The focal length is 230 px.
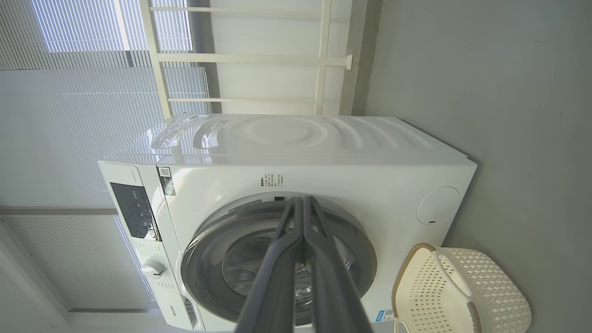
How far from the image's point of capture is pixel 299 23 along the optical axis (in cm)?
101.9

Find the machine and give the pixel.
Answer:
(323, 171)

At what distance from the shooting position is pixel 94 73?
40.75 inches

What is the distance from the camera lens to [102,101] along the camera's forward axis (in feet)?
3.56

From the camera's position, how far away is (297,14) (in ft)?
3.29

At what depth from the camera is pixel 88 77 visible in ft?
3.40

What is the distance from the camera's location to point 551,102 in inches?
12.09

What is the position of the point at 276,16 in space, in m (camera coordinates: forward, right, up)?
(0.995, -0.084, 0.648)

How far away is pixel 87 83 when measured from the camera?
104.6 centimetres

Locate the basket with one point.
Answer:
(485,287)

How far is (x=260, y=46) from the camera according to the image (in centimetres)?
104.5
